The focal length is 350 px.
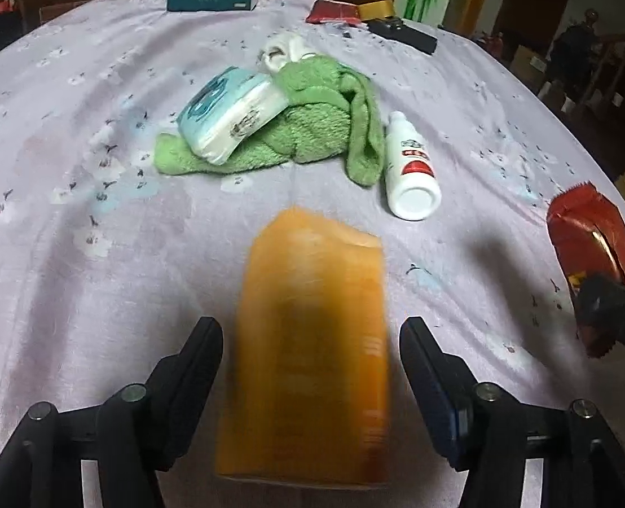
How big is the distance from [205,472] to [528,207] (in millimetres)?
262

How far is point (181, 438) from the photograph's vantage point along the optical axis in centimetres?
7.1

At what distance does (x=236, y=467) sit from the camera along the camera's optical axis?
0.09 meters

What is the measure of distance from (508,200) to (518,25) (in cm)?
481.4

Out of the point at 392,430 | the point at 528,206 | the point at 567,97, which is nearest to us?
the point at 392,430

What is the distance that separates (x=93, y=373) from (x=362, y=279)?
111 mm

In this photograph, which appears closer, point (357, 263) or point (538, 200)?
point (357, 263)

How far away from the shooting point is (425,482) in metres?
0.11

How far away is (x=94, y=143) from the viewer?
0.579ft

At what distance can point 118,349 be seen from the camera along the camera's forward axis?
0.12 m

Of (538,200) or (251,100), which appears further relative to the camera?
(538,200)

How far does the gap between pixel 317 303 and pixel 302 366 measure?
2.2 cm

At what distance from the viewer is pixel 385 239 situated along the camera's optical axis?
0.595 feet

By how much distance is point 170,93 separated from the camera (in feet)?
0.81

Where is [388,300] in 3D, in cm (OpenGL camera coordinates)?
(3.4, -2.1, -15.5)

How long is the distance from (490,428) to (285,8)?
64.5 cm

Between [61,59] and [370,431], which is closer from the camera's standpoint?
[370,431]

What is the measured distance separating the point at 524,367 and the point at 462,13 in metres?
1.02

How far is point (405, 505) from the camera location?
100mm

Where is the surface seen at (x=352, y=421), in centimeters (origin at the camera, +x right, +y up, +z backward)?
(1.2, -5.0, -9.4)

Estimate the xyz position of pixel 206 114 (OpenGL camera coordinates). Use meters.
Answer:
(-0.056, 0.072, -0.166)

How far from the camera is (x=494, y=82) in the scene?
1.386ft

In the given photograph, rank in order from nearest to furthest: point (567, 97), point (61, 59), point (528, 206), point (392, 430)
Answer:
1. point (392, 430)
2. point (528, 206)
3. point (61, 59)
4. point (567, 97)
